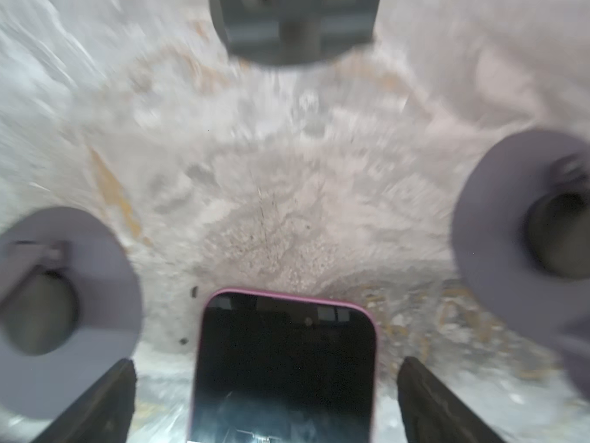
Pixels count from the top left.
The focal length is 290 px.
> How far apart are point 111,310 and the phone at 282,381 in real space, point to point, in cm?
7.9
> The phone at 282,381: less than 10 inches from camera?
yes
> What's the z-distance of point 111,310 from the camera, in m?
0.123
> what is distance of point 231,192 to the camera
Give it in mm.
130
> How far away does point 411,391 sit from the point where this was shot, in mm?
92
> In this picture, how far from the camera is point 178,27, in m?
0.134
